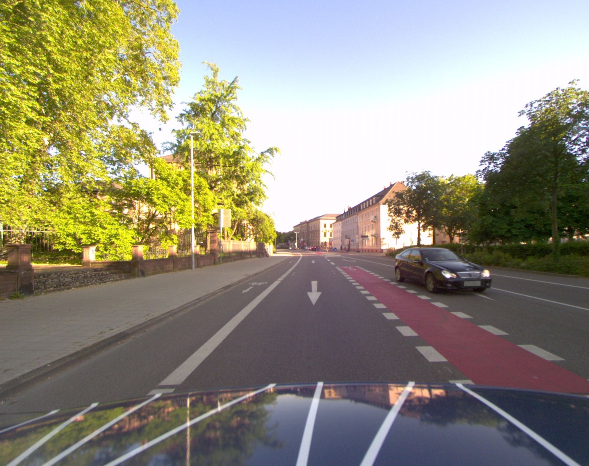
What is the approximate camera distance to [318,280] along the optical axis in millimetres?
12619

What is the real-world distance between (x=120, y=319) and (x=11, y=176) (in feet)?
75.1

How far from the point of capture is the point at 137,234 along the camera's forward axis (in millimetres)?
17464

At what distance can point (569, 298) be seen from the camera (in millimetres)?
7203

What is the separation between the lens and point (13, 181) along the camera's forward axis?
75.9 ft

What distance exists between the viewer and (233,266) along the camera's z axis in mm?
21190

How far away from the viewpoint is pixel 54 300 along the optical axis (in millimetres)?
8547

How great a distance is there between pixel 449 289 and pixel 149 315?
29.7 ft

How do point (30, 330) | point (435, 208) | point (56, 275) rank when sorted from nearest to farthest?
point (30, 330) → point (56, 275) → point (435, 208)

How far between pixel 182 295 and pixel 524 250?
86.1 ft

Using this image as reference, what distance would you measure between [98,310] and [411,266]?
9438mm

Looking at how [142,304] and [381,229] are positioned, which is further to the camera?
[381,229]

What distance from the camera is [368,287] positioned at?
32.8 feet

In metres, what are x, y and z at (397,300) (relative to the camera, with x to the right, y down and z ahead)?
(3.05, 1.99, 7.56)

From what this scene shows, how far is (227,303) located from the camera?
8.30m

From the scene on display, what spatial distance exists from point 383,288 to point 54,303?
395 inches

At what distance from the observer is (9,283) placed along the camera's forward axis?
26.1 feet

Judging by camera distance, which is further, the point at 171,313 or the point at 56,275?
the point at 56,275

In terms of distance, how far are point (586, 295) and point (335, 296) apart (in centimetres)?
796

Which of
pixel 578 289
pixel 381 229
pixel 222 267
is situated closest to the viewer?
pixel 578 289

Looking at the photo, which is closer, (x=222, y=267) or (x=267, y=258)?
(x=222, y=267)

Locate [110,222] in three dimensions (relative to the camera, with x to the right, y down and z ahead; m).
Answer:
(-9.98, -0.51, 15.99)

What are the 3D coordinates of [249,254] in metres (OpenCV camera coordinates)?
(-5.10, 2.64, 32.43)
